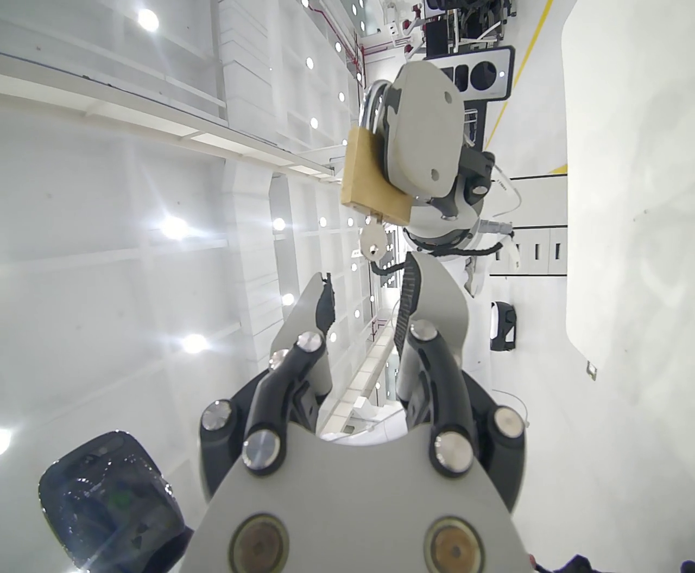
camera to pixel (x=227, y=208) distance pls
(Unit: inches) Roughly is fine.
131 in.
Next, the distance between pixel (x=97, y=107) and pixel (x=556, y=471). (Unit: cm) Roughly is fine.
507 cm.
